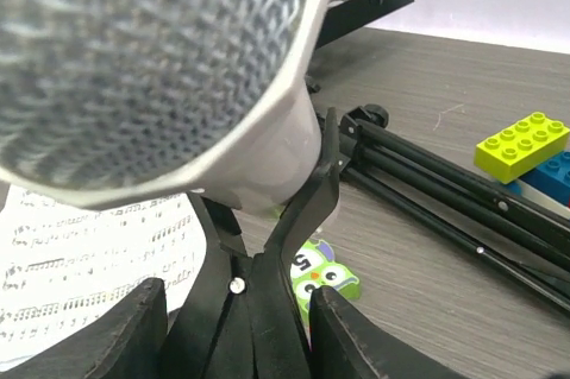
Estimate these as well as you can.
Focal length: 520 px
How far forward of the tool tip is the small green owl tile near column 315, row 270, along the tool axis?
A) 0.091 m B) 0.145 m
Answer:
B
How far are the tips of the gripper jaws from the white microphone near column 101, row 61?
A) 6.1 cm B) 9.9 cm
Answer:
B
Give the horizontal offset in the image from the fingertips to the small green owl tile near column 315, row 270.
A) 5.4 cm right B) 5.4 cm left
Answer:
A
